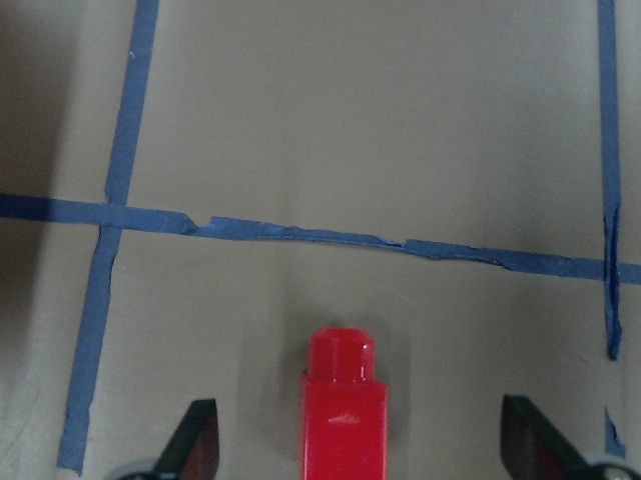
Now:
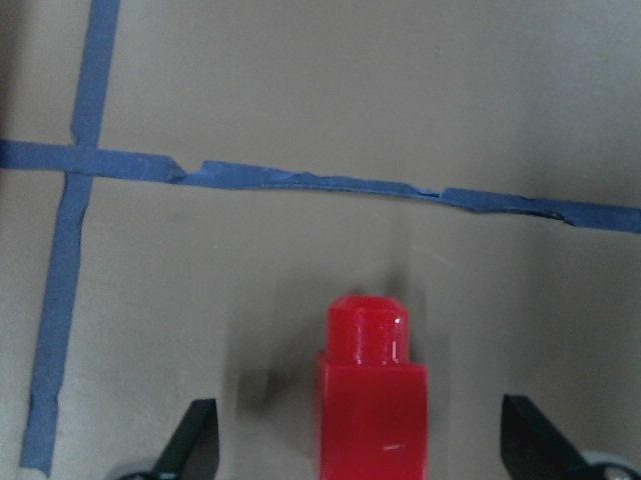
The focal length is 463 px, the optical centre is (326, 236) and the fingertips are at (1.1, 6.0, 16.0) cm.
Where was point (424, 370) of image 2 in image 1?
[387, 387]
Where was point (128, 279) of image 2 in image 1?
[149, 313]
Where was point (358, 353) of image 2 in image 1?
[333, 373]
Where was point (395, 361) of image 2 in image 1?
[363, 380]
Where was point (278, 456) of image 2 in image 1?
[269, 459]
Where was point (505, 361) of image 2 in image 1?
[455, 380]
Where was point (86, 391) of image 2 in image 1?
[112, 404]
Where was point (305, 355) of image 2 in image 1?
[292, 375]
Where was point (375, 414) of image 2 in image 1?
[347, 423]
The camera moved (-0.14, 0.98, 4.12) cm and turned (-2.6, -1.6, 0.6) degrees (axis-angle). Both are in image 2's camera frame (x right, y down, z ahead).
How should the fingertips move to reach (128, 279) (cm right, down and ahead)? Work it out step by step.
Same point in image 1: (149, 313)
Lens distortion: small
Without the rotation = (149, 313) rotated by (2.6, 1.6, -0.6) degrees = (165, 293)
Shift in x = 165 − 128 = 37 px
Pixels from centre = 165 − 326 = -161 px
Depth = (focal length × move right − pixels from centre × move ahead) ÷ shift = (463 × (-0.14) − (-161) × 4.12) ÷ 37 = (-64.82 − (-663.32)) ÷ 37 = 598.5 ÷ 37 = 16.2 cm
Right of the camera = (x − centre x) × depth ÷ focal length = (128 − 326) × 16.2 ÷ 463 = -6.9 cm
Down from the camera = (y − centre y) × depth ÷ focal length = (279 − 236) × 16.2 ÷ 463 = 1.5 cm
From the fingertips = (right, down, depth) − fingertips = (-6.9, 1.5, 16.2) − (1.1, 6.0, 16.0) = (-8.0, -4.5, 0.2) cm
Would closing now pinch that exact spot? no
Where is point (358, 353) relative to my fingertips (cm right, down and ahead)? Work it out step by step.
Same point in image 1: (333, 373)
Lens distortion: small
Without the rotation = (333, 373) rotated by (2.6, 1.6, -0.6) degrees = (347, 350)
Shift in x = 347 − 358 = -11 px
Pixels from centre = 347 − 326 = 21 px
Depth = (focal length × move right − pixels from centre × move ahead) ÷ shift = (463 × (-0.14) − 21 × 4.12) ÷ (-11) = (-64.82 − 86.52) ÷ (-11) = -151.34 ÷ (-11) = 13.8 cm
Right of the camera = (x − centre x) × depth ÷ focal length = (358 − 326) × 13.8 ÷ 463 = 1.0 cm
Down from the camera = (y − centre y) × depth ÷ focal length = (353 − 236) × 13.8 ÷ 463 = 3.5 cm
From the fingertips = (right, down, depth) − fingertips = (1.0, 3.5, 13.8) − (1.1, 6.0, 16.0) = (-0.1, -2.5, -2.2) cm
Would closing now pinch that exact spot? no
